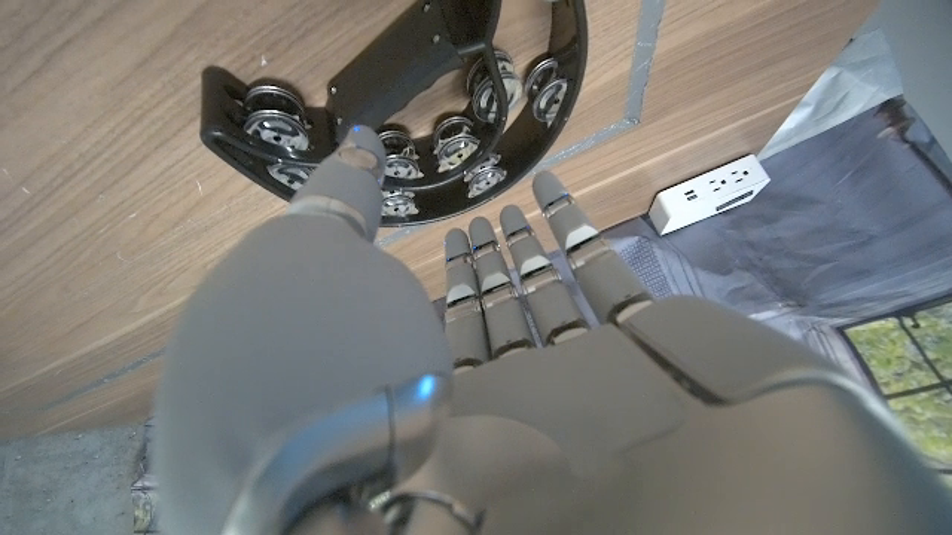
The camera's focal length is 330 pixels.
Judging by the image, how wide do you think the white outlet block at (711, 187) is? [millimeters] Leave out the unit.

67

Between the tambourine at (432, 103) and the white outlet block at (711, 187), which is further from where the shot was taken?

white outlet block

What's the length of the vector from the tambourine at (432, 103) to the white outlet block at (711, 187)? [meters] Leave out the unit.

0.459

